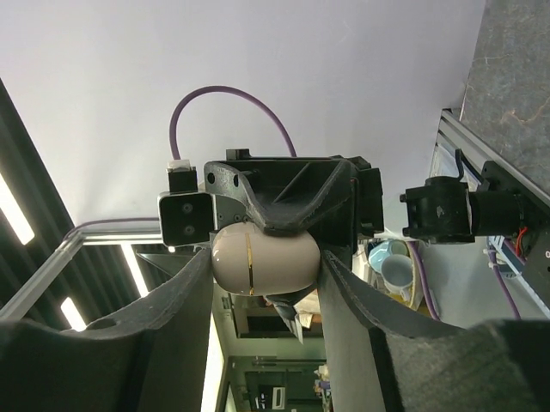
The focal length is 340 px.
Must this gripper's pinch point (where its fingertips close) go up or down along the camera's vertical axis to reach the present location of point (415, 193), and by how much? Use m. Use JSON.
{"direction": "up", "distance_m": 0.038}

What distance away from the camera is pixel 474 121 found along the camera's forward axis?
1.868ft

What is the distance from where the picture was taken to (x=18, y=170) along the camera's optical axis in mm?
2138

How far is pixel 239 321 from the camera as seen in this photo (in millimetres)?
4341

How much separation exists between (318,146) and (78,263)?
99.13 inches

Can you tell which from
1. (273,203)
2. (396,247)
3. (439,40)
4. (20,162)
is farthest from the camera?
(20,162)

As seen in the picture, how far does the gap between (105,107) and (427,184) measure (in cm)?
66.2

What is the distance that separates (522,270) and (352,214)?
0.383 m

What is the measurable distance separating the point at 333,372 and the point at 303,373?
15.677ft

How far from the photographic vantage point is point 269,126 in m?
0.733

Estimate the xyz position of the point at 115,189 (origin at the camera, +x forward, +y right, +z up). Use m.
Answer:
(0.843, -0.398, 0.044)

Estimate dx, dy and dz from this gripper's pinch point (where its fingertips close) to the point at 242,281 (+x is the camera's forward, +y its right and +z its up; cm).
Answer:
(-1.8, -1.0, -0.9)

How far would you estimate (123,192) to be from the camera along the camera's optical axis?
33.35 inches

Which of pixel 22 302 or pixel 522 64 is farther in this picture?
pixel 22 302

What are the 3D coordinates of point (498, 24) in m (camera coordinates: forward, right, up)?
(0.493, 0.333, 0.270)

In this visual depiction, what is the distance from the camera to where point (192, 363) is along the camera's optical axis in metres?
0.095

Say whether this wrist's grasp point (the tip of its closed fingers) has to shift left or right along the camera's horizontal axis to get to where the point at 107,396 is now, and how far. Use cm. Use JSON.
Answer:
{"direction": "left", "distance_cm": 2.5}

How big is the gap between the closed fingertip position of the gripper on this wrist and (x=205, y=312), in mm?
42

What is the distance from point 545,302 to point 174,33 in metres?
0.727

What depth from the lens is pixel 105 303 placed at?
285.9cm

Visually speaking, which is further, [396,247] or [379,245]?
[379,245]

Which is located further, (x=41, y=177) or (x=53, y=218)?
(x=53, y=218)

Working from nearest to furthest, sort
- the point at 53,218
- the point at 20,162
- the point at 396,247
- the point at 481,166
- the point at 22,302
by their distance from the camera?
1. the point at 481,166
2. the point at 22,302
3. the point at 396,247
4. the point at 20,162
5. the point at 53,218

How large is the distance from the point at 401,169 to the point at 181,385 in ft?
2.527

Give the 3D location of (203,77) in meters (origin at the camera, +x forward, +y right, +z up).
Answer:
(0.681, -0.143, 0.263)

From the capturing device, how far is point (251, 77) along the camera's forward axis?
678 millimetres

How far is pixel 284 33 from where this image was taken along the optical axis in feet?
2.071
